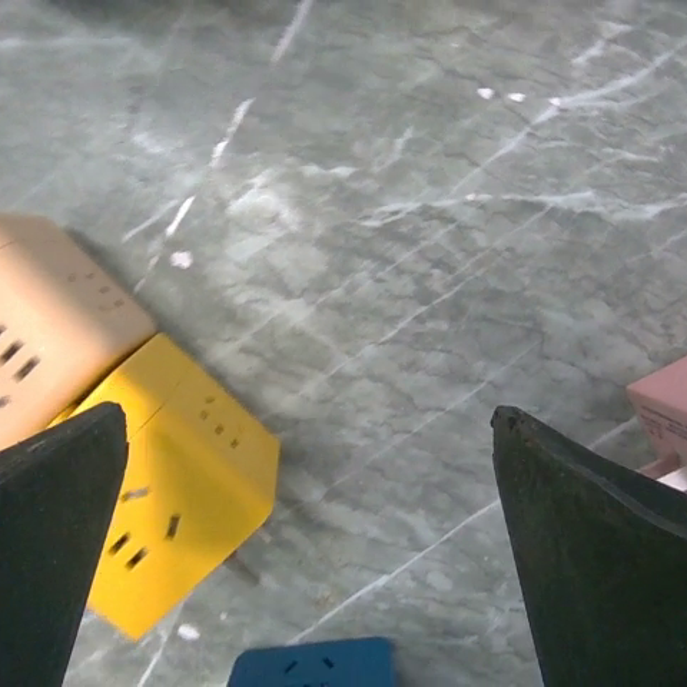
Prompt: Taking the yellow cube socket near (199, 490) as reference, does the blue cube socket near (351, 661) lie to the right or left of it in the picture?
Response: right

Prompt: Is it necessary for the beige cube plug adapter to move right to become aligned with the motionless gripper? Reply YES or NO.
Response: YES

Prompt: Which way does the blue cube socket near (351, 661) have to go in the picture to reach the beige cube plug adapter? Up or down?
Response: up

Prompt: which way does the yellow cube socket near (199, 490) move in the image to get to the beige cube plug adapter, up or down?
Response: up

